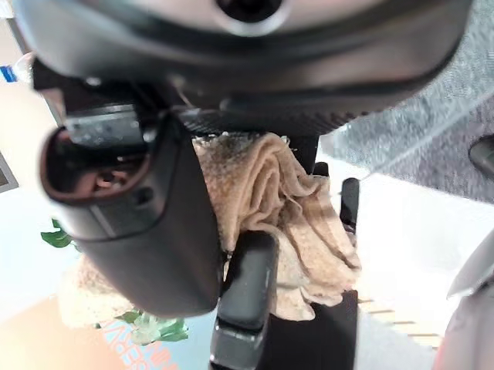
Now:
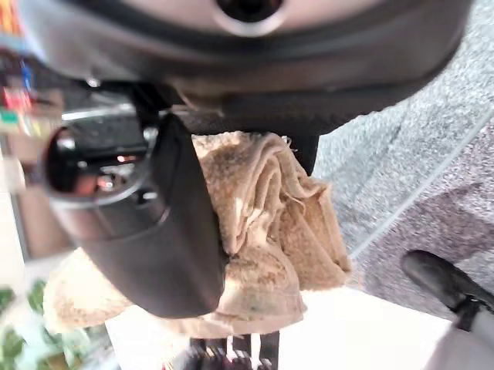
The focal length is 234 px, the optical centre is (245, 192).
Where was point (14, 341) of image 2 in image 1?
hidden
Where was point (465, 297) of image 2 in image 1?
out of view
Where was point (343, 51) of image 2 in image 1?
on the gripper
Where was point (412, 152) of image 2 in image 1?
out of view
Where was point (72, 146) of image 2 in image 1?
moved
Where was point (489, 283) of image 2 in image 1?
out of view
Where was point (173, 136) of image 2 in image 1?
on the gripper
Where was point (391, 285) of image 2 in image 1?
[448, 173]
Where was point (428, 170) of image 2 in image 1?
out of view
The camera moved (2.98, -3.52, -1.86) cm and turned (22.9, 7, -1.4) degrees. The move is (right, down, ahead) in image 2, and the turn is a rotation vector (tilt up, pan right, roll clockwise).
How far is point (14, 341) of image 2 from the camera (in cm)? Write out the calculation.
Same point in image 1: hidden, so can't triangulate
Depth: about 103.2 cm
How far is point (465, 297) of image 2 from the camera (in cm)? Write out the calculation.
Same point in image 1: out of view, so can't triangulate
Depth: about 40.7 cm
